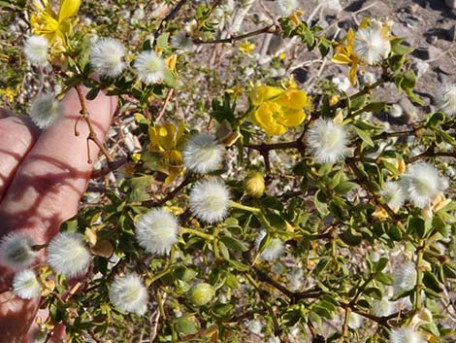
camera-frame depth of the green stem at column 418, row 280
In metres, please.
Estimated at 0.23 m.
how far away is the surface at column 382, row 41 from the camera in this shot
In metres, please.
That's 0.25 m.
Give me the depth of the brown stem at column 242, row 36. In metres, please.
Maybe 0.31 m.
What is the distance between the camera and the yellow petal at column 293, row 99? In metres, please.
Its depth is about 0.24 m.
